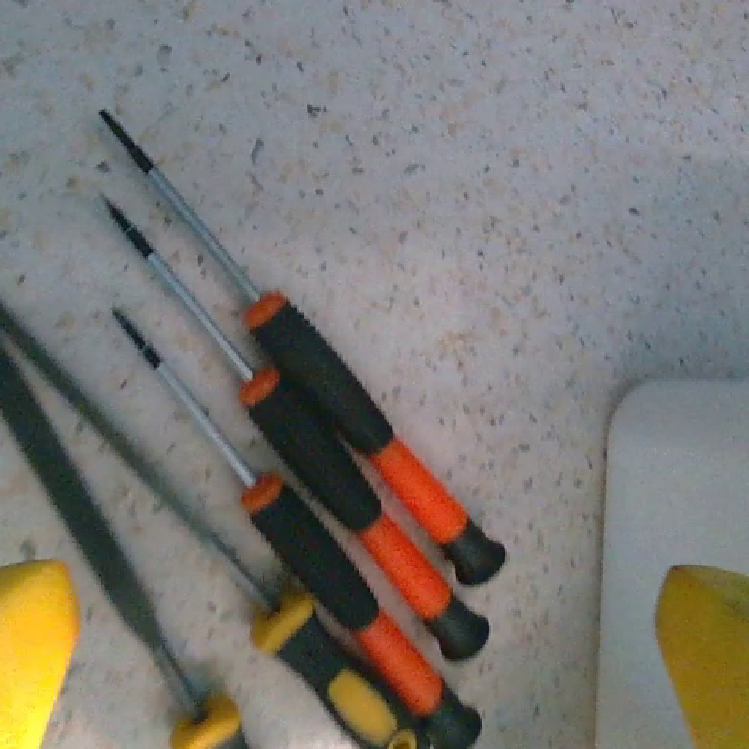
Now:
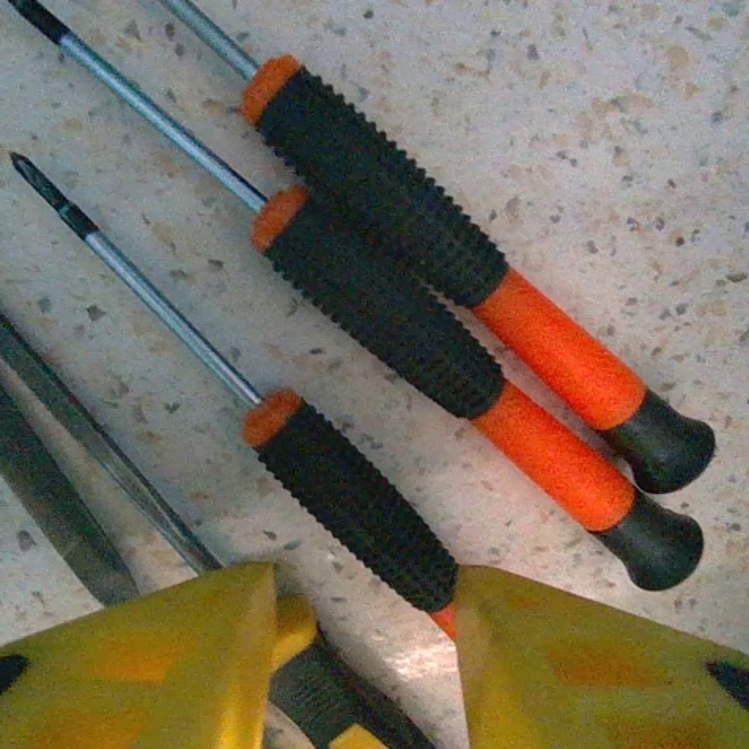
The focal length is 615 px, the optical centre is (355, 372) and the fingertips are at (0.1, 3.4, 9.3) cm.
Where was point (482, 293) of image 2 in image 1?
[375, 448]
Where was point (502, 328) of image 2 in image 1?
[384, 470]
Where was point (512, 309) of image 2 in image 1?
[391, 460]
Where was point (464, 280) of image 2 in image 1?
[366, 440]
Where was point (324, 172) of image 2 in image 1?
[293, 365]
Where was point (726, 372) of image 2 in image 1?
[515, 507]
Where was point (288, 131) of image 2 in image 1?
[275, 338]
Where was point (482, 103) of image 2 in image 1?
[384, 326]
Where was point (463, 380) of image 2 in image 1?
[358, 505]
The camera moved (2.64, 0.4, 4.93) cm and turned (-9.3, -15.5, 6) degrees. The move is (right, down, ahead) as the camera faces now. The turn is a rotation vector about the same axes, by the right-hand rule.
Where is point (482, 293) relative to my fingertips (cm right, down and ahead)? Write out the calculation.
In image 1: (375, 448)
Lens distortion: small
With the camera's turn undone = (375, 448) rotated by (9.3, 15.5, -6) degrees = (550, 337)
Parallax in x = 550 − 482 = 68 px
Pixels from centre = 550 − 355 = 195 px
Depth = (focal length × move right − pixels from centre × move ahead) ÷ parallax = (615 × 2.64 − 195 × 4.93) ÷ 68 = (1623.6 − 961.35) ÷ 68 = 662.25 ÷ 68 = 9.7 cm
Right of the camera = (x − centre x) × depth ÷ focal length = (482 − 355) × 9.7 ÷ 615 = 2.0 cm
Down from the camera = (y − centre y) × depth ÷ focal length = (293 − 372) × 9.7 ÷ 615 = -1.2 cm
From the fingertips = (right, down, depth) − fingertips = (2.0, -1.2, 9.7) − (0.1, 3.4, 9.3) = (1.9, -4.6, 0.4) cm
Would closing now pinch that exact spot? no
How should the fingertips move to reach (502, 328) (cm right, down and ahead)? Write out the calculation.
In image 1: (384, 470)
Lens distortion: small
With the camera's turn undone = (384, 470) rotated by (9.3, 15.5, -6) degrees = (561, 359)
Parallax in x = 561 − 502 = 59 px
Pixels from centre = 561 − 355 = 206 px
Depth = (focal length × move right − pixels from centre × move ahead) ÷ parallax = (615 × 2.64 − 206 × 4.93) ÷ 59 = (1623.6 − 1015.58) ÷ 59 = 608.02 ÷ 59 = 10.3 cm
Right of the camera = (x − centre x) × depth ÷ focal length = (502 − 355) × 10.3 ÷ 615 = 2.5 cm
Down from the camera = (y − centre y) × depth ÷ focal length = (328 − 372) × 10.3 ÷ 615 = -0.7 cm
From the fingertips = (right, down, depth) − fingertips = (2.5, -0.7, 10.3) − (0.1, 3.4, 9.3) = (2.4, -4.1, 1.0) cm
Would closing now pinch that exact spot? no
